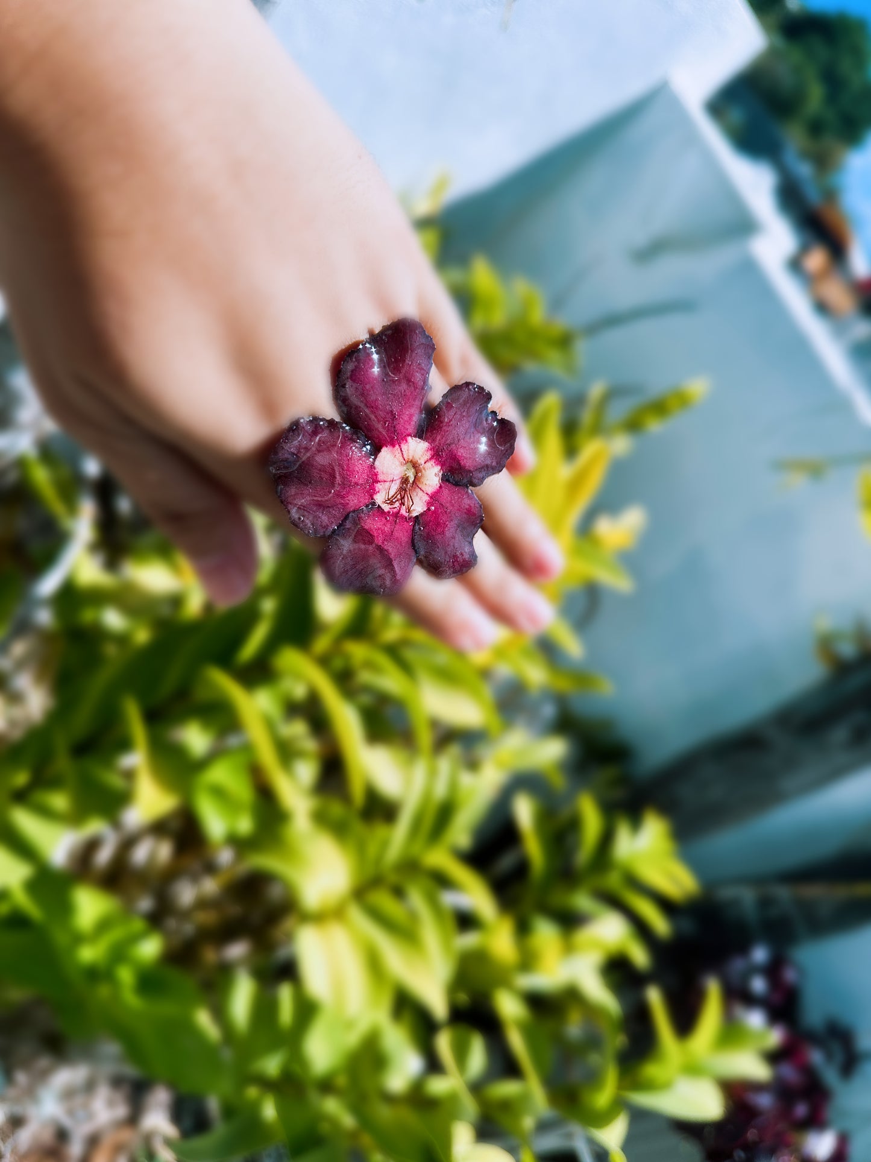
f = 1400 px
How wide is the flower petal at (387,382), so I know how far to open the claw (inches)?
0.6 inches
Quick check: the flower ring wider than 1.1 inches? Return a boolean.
true
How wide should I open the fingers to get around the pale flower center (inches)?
0.4 inches
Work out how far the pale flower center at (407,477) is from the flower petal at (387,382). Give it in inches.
0.7 inches
